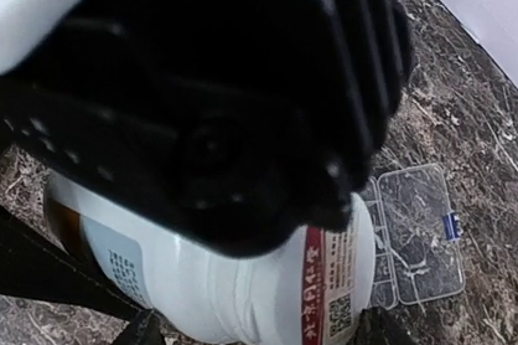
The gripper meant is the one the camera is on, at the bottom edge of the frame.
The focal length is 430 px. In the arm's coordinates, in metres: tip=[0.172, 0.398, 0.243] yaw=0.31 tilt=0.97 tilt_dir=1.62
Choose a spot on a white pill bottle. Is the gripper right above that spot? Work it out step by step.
White pill bottle: at (291, 302)
Where the gripper would land: (261, 329)
Error right in the image ~ -0.001 m
Error up in the image ~ 0.006 m
Image right, in the arm's axes = (cos(yaw), sin(yaw)) = (cos(0.31), sin(0.31)) = (0.952, 0.305)
Image up, in the arm's axes = (-sin(yaw), cos(yaw)) = (-0.305, 0.952)
Move = error right * image right + error up * image up = -0.001 * (0.952, 0.305) + 0.006 * (-0.305, 0.952) = (-0.003, 0.005) m
New position = tip + move = (0.172, 0.398) + (-0.003, 0.005) = (0.169, 0.403) m
Distance to move = sqrt((-0.003)**2 + 0.005**2) = 0.006 m
Lined up (within 0.02 m)? 0.006 < 0.02, so yes
